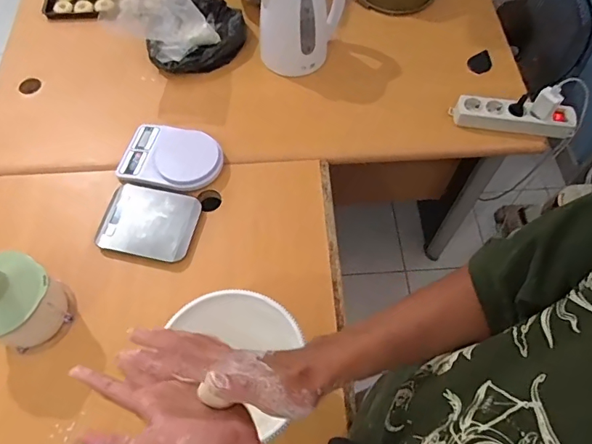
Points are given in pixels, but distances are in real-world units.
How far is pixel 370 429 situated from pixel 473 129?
69.8 centimetres

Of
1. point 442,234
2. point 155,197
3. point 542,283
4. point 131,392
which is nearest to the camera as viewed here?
point 542,283

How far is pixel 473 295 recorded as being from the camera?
0.419 m

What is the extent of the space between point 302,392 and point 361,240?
120.1 cm

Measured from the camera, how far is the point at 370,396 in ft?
1.729

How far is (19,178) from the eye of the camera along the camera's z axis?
888 mm

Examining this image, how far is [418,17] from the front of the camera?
3.738ft

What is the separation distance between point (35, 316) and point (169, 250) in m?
0.232

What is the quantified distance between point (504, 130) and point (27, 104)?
1015mm

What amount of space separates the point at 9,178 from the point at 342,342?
789 mm

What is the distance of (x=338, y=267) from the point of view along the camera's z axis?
2.705 feet

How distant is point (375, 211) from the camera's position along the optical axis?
1.512 metres

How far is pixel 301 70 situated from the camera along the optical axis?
3.370 feet

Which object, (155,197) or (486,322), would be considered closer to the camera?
(486,322)

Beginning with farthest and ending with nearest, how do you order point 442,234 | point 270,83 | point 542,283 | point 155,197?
point 442,234, point 270,83, point 155,197, point 542,283

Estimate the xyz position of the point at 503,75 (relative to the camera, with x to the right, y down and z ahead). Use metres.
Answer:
(0.460, -0.326, 1.038)

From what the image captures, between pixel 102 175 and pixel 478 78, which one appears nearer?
pixel 102 175

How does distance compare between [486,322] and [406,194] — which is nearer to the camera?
[486,322]

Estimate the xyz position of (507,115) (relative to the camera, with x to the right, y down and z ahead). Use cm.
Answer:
(42.6, -21.4, 93.8)

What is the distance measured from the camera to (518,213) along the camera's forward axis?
1644 mm

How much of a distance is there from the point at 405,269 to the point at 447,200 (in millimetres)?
282

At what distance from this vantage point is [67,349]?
29.48 inches

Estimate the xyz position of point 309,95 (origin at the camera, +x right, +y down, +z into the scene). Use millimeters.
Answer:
(28, -278, 1018)
